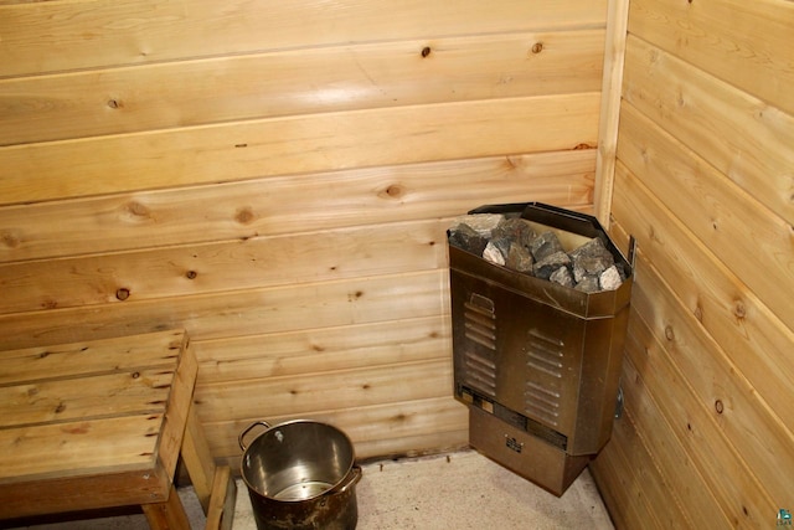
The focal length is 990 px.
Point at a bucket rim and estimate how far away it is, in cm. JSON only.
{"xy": [290, 423], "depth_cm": 245.8}
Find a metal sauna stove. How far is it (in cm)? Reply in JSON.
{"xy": [536, 356], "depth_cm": 203.8}
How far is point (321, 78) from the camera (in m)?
2.08
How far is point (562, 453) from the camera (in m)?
2.12
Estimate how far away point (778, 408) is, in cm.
163.9
